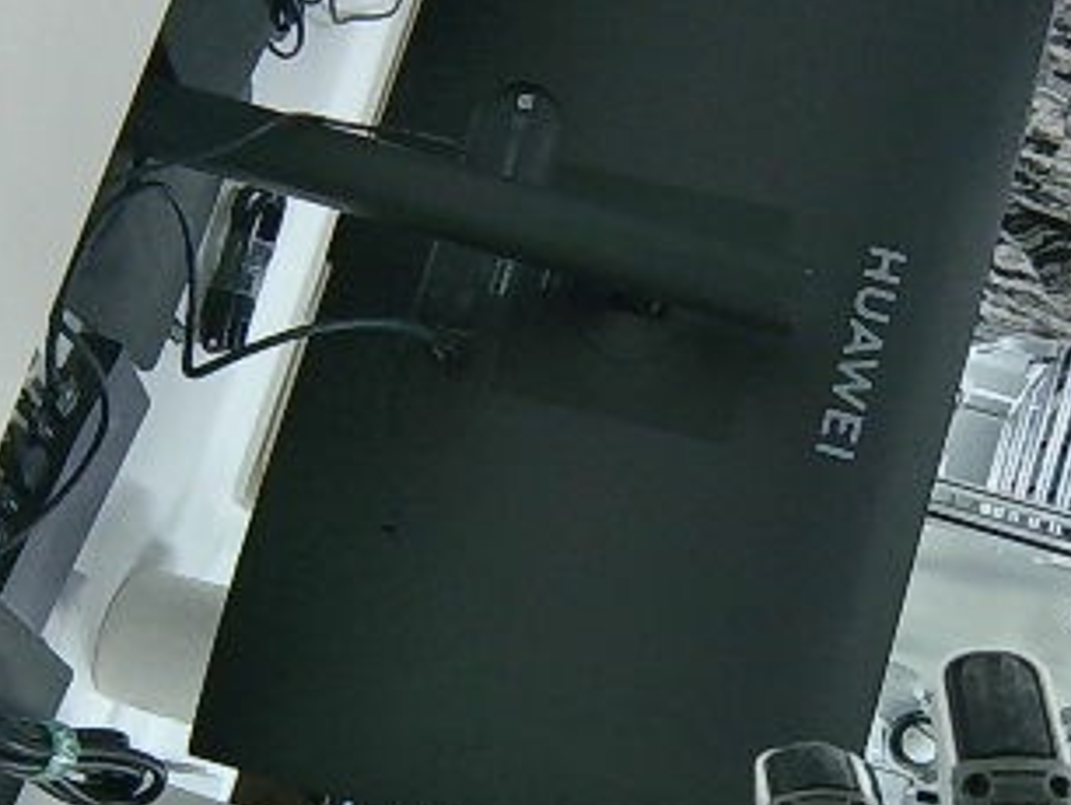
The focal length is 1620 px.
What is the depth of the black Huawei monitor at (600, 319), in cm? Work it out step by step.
Physical span ≈ 31.6 cm
Endpoints: (334, 247), (945, 413)
Span in pixels = sqrt((945 - 334)^2 + (413 - 247)^2) = 633 px
Distance = focal length * physical span / span in pixels = 1620 * 31.6 / 633 = 80.9 cm
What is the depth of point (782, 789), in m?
0.267
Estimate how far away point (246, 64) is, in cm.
79.3
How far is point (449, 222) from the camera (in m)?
0.711
